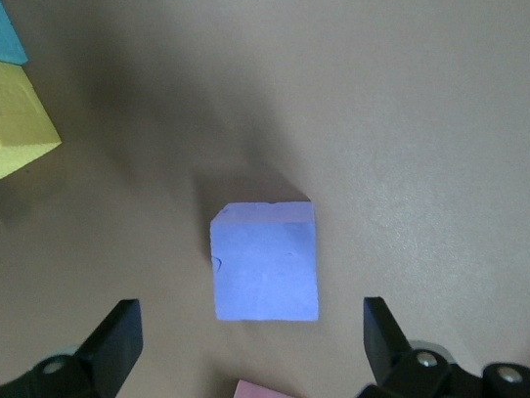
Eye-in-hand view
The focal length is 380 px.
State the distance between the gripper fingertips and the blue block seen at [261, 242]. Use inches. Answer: The fingertips are 2 in from the blue block seen at [261, 242].
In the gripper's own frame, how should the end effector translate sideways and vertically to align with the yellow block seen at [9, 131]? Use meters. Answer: To line the gripper up with the yellow block seen at [9, 131] in its own frame, it should move 0.15 m to the left and 0.07 m up.
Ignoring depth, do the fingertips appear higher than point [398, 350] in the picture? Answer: Yes.
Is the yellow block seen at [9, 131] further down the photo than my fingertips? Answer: No.
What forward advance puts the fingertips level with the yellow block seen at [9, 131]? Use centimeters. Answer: It's 8 cm.
